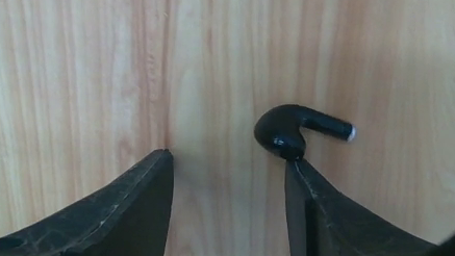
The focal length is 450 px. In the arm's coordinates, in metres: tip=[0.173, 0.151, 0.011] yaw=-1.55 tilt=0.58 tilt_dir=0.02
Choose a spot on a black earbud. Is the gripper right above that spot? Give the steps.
Black earbud: at (280, 123)
Where the gripper would land: (226, 161)
Offset right in the picture ≈ 0.018 m
Offset up in the picture ≈ 0.016 m
Picture right, in the arm's axes = (cos(yaw), sin(yaw)) = (cos(-1.55), sin(-1.55)) = (0.021, -1.000)
Picture up, in the arm's axes = (-sin(yaw), cos(yaw)) = (1.000, 0.021)
Move = offset right · picture right + offset up · picture up = 0.018 · (0.021, -1.000) + 0.016 · (1.000, 0.021) = (0.016, -0.018) m
Target = tip + move = (0.173, 0.151) + (0.016, -0.018) = (0.189, 0.133) m
Distance to move = √(0.016² + (-0.018)²) = 0.024 m
Lined up (within 0.02 m)? 0.024 ≥ 0.02, so no
